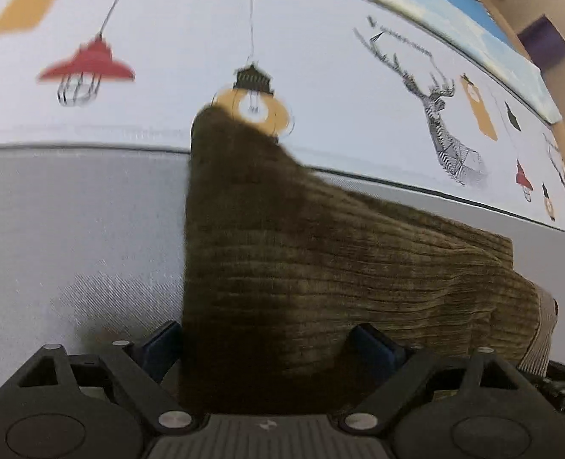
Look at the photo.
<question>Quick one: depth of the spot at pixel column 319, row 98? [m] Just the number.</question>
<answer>0.266</answer>
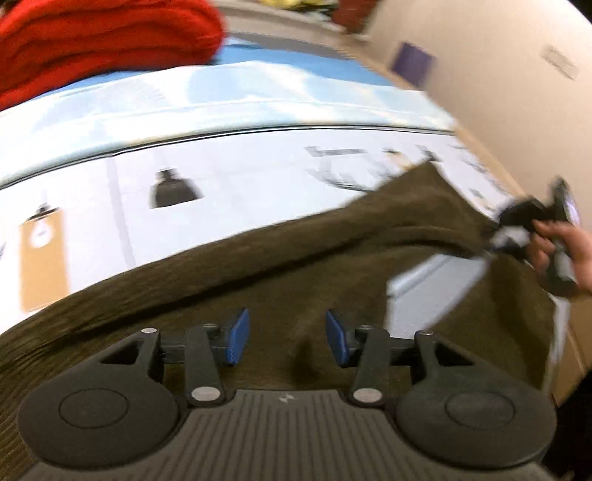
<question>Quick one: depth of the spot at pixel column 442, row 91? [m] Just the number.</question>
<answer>1.178</answer>
